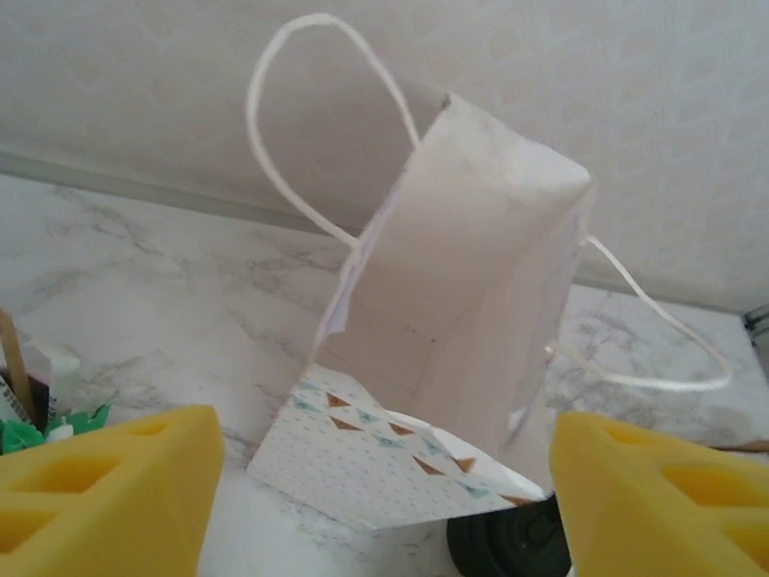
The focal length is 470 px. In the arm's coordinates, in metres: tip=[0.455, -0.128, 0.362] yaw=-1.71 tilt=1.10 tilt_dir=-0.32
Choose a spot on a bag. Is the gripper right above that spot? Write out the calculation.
Bag: pixel (439, 327)
Where the gripper would land: (241, 535)
Gap right in the picture ≈ 0.174 m
Gap up in the picture ≈ 0.208 m
Picture right, in the arm's axes = (cos(yaw), sin(yaw)) = (cos(-1.71), sin(-1.71)) = (-0.139, -0.990)
Picture up, in the arm's axes = (-sin(yaw), cos(yaw)) = (0.990, -0.139)
Move = gap right · picture right + gap up · picture up = 0.174 · (-0.139, -0.990) + 0.208 · (0.990, -0.139) = (0.182, -0.201) m
New position = tip + move = (0.455, -0.128) + (0.182, -0.201) = (0.637, -0.329) m
Distance to move = √(0.182² + (-0.201)²) = 0.271 m
Lined up (within 0.02 m)? 0.271 ≥ 0.02, so no
